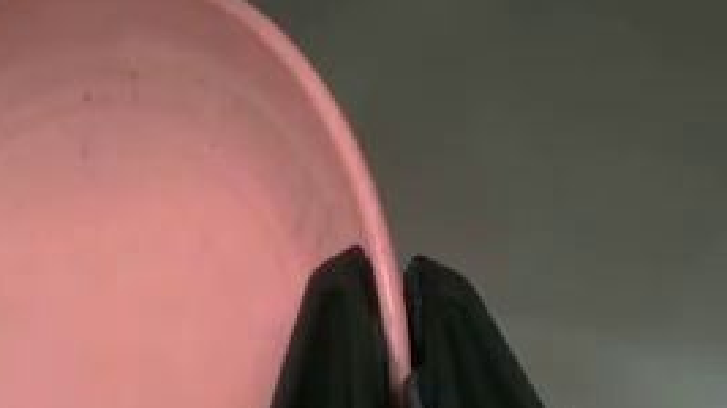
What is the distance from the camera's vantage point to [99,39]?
6.83 inches

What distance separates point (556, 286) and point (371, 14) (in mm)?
178

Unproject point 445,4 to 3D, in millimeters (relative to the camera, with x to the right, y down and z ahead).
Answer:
(37, -92, 427)

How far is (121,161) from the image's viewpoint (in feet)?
0.565

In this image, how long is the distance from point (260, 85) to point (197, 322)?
0.143ft

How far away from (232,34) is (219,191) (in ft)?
0.090

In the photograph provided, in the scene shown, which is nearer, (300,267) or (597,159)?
(300,267)

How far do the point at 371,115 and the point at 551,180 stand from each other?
3.30 inches

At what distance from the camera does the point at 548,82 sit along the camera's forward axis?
1.253ft

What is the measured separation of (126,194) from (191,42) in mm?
32

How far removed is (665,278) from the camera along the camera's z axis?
30.7 centimetres

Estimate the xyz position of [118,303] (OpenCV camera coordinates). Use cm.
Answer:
(-4.7, 1.9, 16.8)

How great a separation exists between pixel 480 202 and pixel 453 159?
26mm

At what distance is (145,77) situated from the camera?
6.68 inches

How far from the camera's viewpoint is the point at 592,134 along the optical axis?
1.174 feet

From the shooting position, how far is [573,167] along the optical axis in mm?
348

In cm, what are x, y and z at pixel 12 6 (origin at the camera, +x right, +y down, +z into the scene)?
(-7.0, -3.9, 17.9)

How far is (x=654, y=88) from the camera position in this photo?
369 millimetres

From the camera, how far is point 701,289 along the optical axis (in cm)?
30.2

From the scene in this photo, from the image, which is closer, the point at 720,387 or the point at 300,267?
the point at 300,267
